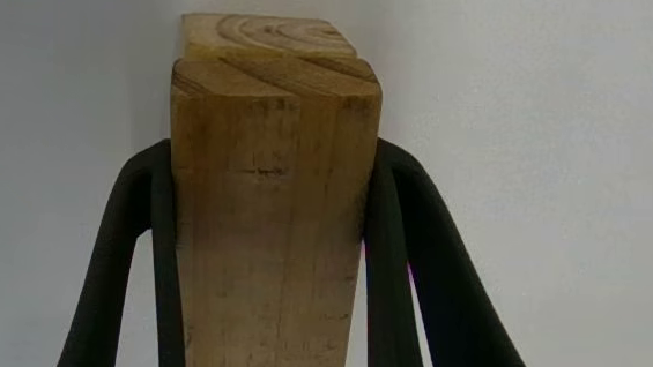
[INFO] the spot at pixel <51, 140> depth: 0.174 m
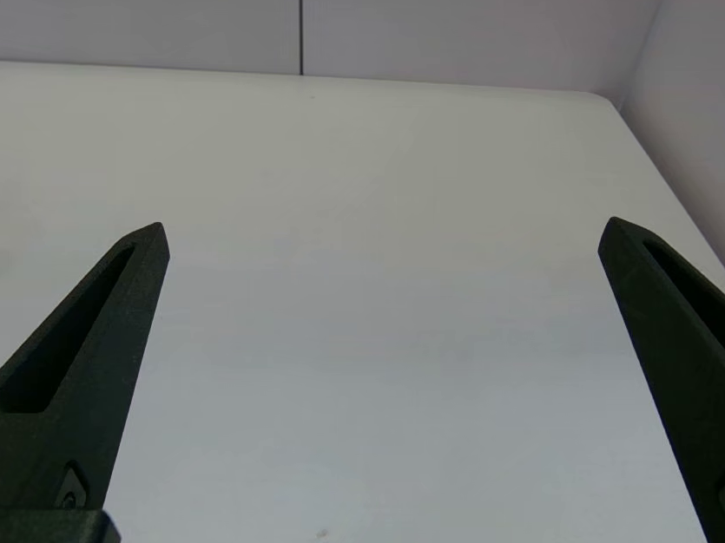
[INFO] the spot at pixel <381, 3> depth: 0.617 m
